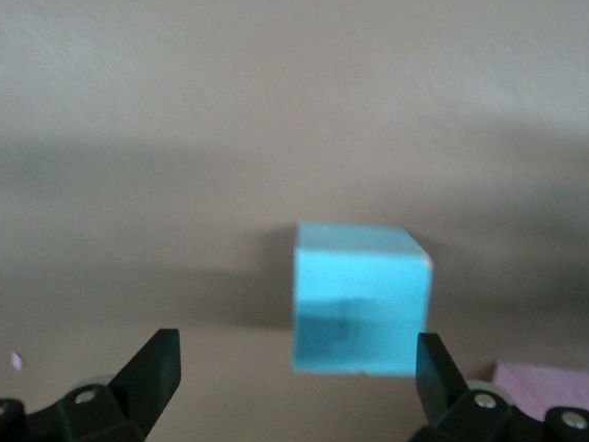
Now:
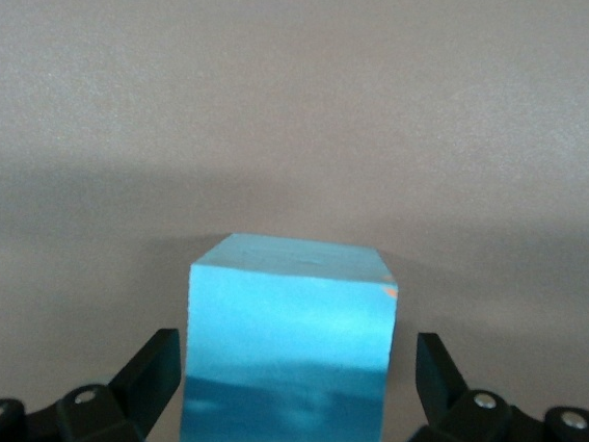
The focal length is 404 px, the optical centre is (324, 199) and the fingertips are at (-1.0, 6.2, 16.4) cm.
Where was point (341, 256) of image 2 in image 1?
[385, 238]
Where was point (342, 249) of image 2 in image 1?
[382, 234]
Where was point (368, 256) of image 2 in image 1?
[403, 237]
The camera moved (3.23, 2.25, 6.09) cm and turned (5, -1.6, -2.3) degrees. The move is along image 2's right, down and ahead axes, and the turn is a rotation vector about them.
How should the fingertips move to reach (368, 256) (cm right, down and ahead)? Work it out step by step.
In image 1: (403, 237)
Lens distortion: small
With the camera's turn undone = (403, 237) rotated by (-5, 1.6, 2.3) degrees = (414, 277)
Shift in x = 414 - 368 = 46 px
Pixels from centre = 414 - 324 = 90 px
Depth = (focal length × move right - pixels from centre × move ahead) / shift = (404 × 3.23 - 90 × 6.09) / 46 = (1304.92 - 548.1) / 46 = 756.82 / 46 = 16.5 cm
Right of the camera = (x - centre x) × depth / focal length = (368 - 324) × 16.5 / 404 = 1.8 cm
Down from the camera = (y - centre y) × depth / focal length = (256 - 199) × 16.5 / 404 = 2.3 cm
Offset = (right, down, depth) - fingertips = (1.8, 2.3, 16.5) - (-1.0, 6.2, 16.4) = (2.8, -3.9, 0.1) cm
Between the fingers? no
